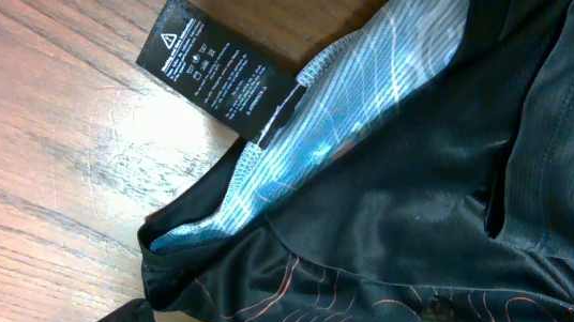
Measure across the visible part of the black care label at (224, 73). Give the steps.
Actual size ≈ 5.9 cm
Endpoints: (153, 26), (287, 115)
Size in the image = √((287 - 153)² + (115 - 26)²) = 161 px
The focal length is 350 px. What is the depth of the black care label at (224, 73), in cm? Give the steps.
Depth = focal length · actual size / size in the image = 350 · 5.9 / 161 = 12.8 cm
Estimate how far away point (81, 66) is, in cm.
13.2
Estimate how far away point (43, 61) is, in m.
0.130
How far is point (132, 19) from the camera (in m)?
0.126
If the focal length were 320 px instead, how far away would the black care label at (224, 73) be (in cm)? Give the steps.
Depth = focal length · actual size / size in the image = 320 · 5.9 / 161 = 11.7 cm
